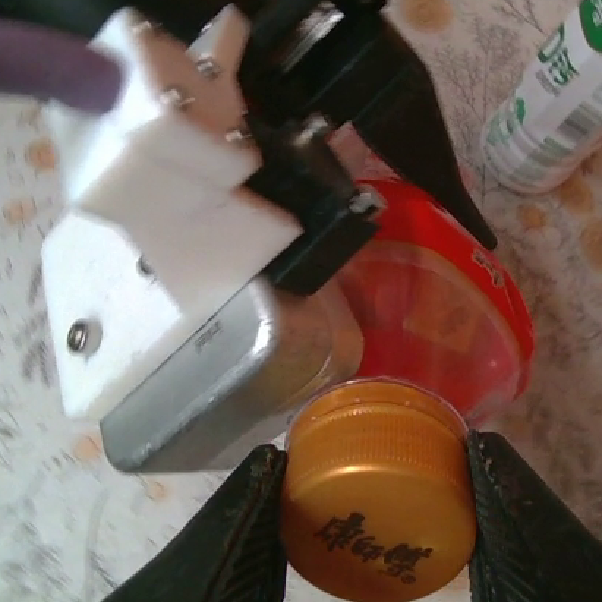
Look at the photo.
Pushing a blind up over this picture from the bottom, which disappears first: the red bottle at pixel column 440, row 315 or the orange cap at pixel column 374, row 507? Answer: the orange cap
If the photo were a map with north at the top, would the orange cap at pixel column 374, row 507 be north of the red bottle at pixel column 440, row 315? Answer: no
